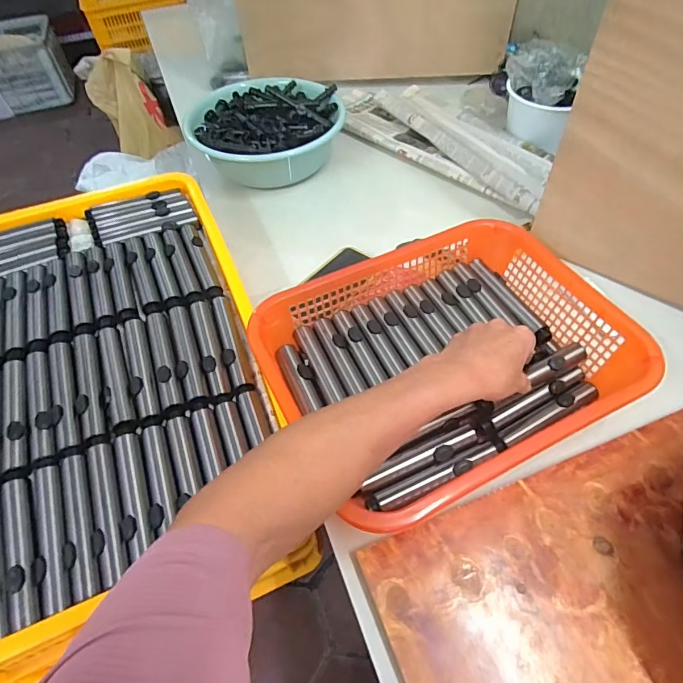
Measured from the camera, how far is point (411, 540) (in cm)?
44.3

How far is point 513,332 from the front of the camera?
44.4cm

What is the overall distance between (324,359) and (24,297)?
41.0cm

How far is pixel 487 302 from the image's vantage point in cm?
58.4

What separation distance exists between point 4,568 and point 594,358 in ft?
2.144

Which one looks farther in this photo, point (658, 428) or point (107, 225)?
point (107, 225)

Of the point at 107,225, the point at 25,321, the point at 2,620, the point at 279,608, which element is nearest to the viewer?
the point at 2,620

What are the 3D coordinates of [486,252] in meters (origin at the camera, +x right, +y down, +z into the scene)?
(0.199, -0.122, 0.620)

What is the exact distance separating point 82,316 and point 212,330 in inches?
6.63

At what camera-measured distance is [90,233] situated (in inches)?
27.15

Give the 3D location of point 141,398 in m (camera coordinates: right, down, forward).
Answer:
(-0.224, 0.064, 0.505)

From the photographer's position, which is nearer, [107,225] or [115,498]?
[115,498]

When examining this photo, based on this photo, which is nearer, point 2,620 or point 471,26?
point 2,620

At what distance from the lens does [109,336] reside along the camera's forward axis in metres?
0.562

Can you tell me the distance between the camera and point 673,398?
22.10 inches

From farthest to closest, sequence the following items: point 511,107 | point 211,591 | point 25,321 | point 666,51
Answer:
point 511,107 > point 25,321 > point 666,51 > point 211,591

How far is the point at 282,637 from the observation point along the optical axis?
0.946 m

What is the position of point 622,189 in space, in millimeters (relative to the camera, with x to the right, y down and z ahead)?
(365, -198, 588)

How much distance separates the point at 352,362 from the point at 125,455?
0.866 ft

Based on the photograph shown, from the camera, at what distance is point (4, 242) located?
657 millimetres

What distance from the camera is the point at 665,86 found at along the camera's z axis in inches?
19.73

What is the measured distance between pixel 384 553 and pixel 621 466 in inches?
10.70

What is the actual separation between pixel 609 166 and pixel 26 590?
2.596 ft
